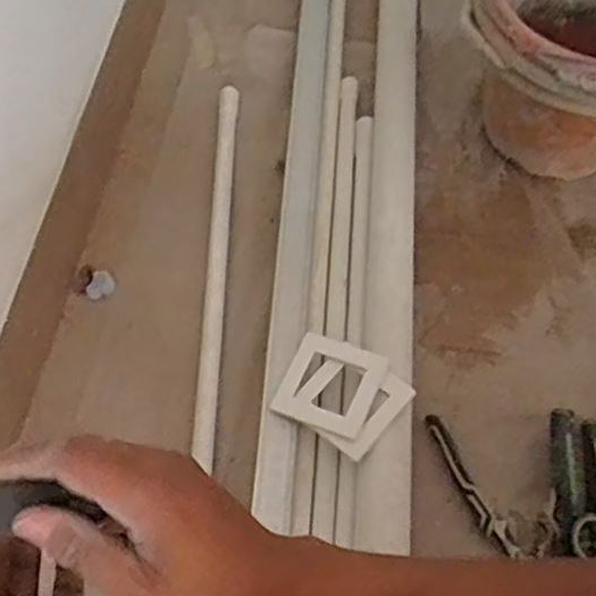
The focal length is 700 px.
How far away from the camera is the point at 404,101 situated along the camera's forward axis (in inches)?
32.61

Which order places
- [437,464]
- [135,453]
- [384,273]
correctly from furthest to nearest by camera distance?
[384,273] → [437,464] → [135,453]

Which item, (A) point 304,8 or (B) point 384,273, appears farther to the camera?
(A) point 304,8

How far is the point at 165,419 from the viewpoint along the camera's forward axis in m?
0.68

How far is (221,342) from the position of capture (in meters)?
0.72

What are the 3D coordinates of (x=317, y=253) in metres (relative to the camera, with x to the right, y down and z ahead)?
(0.021, -0.046, 0.747)

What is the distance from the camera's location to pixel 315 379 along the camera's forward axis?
0.65m

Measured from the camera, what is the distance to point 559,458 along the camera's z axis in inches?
24.75

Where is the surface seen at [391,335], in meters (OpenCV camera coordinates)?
(0.093, 0.038, 0.700)

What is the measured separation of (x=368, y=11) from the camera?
93.9 centimetres

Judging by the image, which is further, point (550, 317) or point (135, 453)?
point (550, 317)

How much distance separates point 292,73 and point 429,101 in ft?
0.58

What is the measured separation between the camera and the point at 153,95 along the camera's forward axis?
90.5 cm

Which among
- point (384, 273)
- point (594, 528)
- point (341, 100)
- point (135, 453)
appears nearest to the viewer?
point (135, 453)

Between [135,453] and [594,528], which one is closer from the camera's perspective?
[135,453]

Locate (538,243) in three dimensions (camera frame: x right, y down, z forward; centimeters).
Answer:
(27.0, -6.1, 78.6)

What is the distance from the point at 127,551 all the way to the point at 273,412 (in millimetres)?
333

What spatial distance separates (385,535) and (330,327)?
207 mm

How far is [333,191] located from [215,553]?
0.52 metres

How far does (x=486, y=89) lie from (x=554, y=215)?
163mm

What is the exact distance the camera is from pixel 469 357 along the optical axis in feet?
2.36

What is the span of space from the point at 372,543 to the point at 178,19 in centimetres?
70.4

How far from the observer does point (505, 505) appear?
2.080 ft
